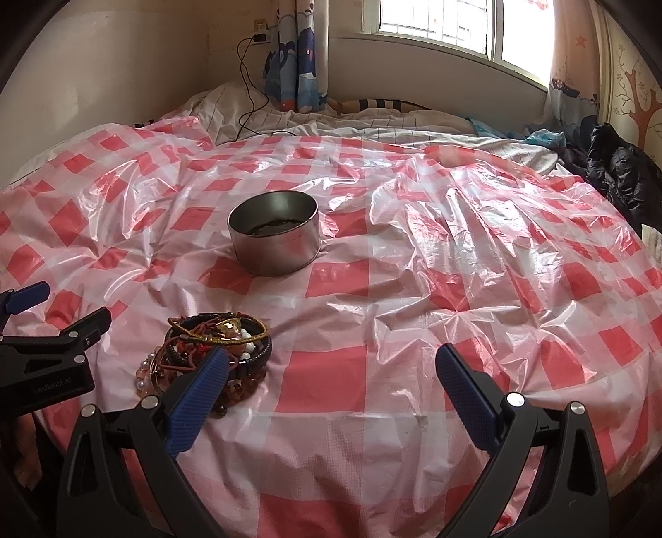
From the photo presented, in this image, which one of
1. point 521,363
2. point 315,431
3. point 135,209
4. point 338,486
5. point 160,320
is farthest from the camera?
point 135,209

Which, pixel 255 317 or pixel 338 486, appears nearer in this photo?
pixel 338 486

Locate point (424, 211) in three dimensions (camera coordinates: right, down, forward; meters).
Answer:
(0.132, -0.095, 0.341)

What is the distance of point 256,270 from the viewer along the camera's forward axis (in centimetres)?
25.4

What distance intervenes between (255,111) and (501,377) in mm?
995

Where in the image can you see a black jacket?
(621, 174)

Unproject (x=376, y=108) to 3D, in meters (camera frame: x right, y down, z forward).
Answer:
(0.179, -0.691, 0.863)

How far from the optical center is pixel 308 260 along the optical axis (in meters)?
0.264

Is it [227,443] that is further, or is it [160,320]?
[160,320]

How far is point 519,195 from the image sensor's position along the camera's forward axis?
1.462 ft

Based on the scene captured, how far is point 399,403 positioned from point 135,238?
394 mm

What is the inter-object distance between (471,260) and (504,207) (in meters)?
0.210

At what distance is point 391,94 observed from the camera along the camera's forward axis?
892 millimetres

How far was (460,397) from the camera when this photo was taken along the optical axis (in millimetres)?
81

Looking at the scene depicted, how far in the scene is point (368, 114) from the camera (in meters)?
0.833

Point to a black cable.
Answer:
(257, 105)

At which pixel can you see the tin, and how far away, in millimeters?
(275, 238), 227 millimeters

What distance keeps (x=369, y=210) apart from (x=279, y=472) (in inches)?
11.81

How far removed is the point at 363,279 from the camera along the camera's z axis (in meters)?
0.232

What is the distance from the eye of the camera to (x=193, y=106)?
2.050ft
